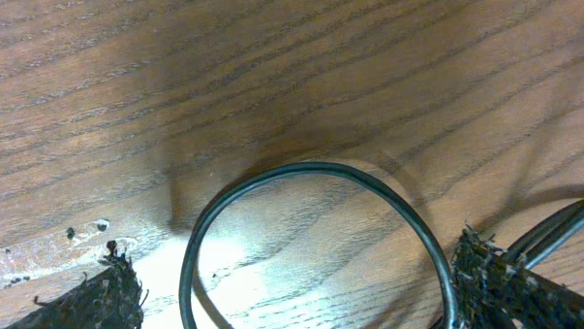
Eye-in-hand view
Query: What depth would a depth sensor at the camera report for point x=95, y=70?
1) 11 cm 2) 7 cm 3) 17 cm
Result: 1)
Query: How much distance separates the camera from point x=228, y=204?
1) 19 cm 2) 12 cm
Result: 2)
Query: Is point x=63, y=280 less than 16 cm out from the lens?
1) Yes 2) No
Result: 1)
